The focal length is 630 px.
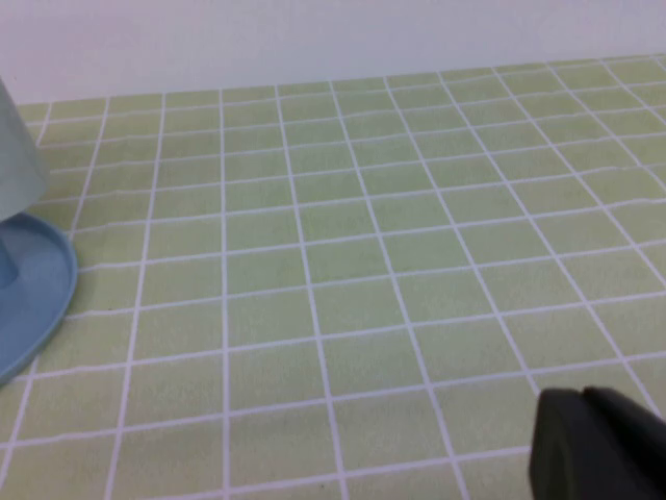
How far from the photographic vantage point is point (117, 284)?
0.374m

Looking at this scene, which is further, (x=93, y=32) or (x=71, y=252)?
(x=93, y=32)

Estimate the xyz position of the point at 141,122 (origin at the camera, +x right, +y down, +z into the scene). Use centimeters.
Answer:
(-15.6, -11.5, 53.4)

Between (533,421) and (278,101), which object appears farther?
(278,101)

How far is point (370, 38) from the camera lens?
0.567 metres

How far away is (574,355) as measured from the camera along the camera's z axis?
1.068 feet

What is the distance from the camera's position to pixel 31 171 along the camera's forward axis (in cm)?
33.2

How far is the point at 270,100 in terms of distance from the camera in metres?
0.558

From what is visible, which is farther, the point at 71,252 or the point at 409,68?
the point at 409,68

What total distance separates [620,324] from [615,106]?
265mm

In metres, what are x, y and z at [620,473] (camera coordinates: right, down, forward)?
(0.040, 0.030, 0.087)

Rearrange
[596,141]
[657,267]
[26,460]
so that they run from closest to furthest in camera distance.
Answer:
[26,460] → [657,267] → [596,141]

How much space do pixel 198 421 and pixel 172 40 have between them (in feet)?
1.214

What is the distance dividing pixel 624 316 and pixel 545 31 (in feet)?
1.119

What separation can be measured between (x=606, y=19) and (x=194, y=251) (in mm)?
446

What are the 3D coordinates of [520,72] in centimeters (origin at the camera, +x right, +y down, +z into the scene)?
(18.2, -17.3, 58.9)

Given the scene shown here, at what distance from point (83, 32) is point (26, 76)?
6.8 centimetres

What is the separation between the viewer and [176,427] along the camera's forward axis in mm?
295

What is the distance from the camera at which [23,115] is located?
54.9 cm

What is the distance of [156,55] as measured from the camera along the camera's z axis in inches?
21.76

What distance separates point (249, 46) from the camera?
0.557 meters

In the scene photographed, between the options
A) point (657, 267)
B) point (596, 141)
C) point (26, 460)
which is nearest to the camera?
point (26, 460)

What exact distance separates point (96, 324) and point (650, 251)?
33.1 centimetres
